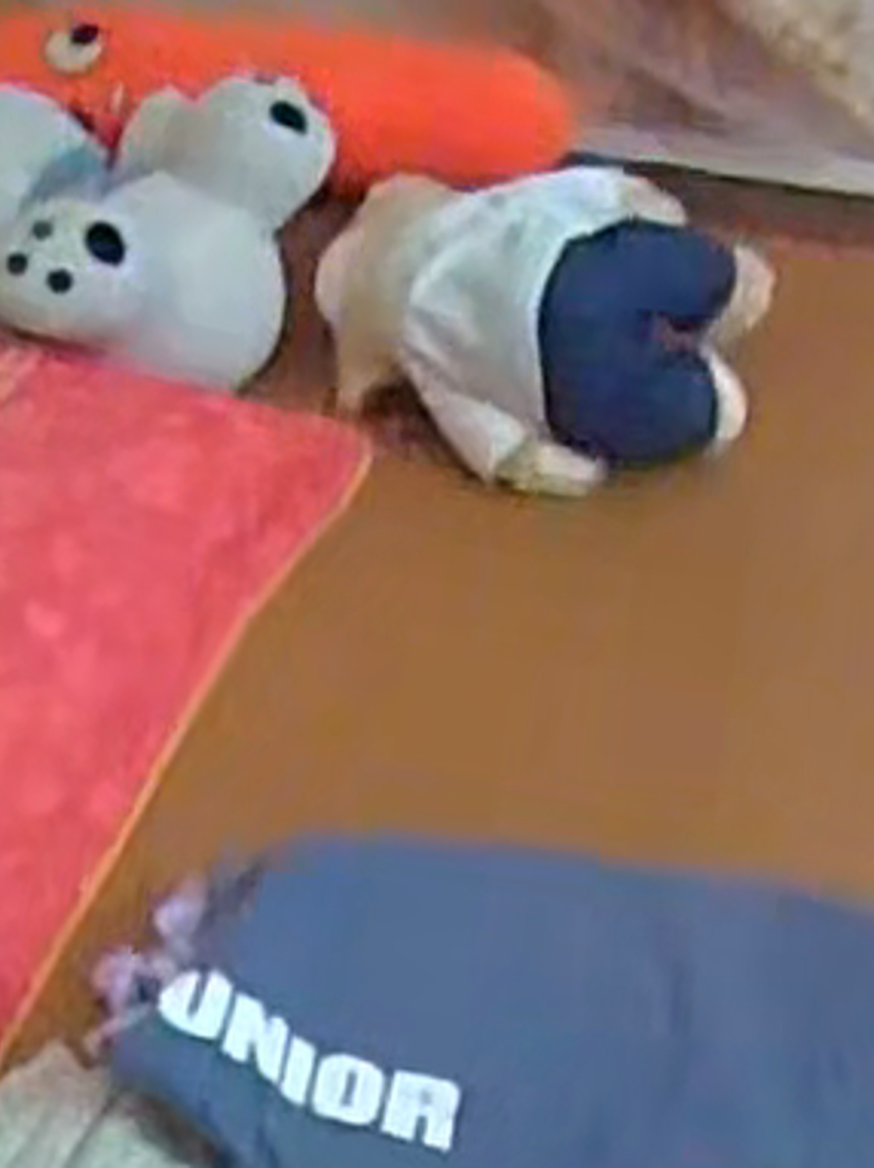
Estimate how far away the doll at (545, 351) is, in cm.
129.2
